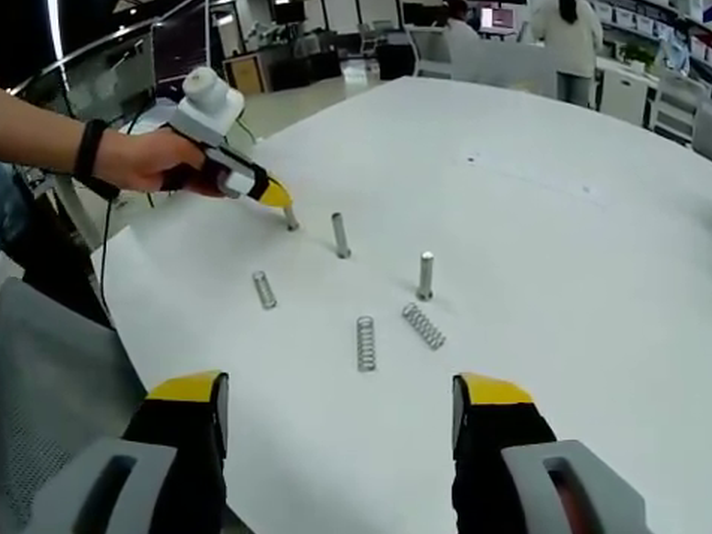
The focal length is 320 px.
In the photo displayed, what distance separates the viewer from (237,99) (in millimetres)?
284

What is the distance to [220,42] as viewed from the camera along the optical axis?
13.784ft

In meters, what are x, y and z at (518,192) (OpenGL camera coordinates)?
(0.249, 0.109, -0.429)

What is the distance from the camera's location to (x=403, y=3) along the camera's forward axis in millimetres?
3886

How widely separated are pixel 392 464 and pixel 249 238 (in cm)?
34.3

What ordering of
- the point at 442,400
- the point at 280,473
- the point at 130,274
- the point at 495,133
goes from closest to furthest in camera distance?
the point at 280,473 → the point at 442,400 → the point at 130,274 → the point at 495,133

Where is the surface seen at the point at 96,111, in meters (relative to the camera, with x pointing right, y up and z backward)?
(-4.564, 2.667, -3.667)

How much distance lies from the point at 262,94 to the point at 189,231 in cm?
501.0

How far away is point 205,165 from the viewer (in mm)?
298

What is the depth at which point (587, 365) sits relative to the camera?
9.00 inches

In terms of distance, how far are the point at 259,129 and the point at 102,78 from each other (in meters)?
3.872

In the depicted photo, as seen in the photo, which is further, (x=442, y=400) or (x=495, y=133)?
(x=495, y=133)

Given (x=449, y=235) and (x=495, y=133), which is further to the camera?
(x=495, y=133)

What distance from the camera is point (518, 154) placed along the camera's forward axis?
0.515m

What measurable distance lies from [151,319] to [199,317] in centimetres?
7.5

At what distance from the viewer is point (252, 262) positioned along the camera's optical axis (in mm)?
390

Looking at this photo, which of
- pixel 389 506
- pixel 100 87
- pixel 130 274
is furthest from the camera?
pixel 100 87

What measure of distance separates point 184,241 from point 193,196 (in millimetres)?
152

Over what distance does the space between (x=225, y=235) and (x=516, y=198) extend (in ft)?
1.436

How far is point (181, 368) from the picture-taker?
0.932 ft

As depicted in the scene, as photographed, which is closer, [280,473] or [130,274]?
[280,473]

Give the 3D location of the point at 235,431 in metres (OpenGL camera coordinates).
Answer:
(-0.101, -0.146, -0.235)

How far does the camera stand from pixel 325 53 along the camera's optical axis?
439.1 cm
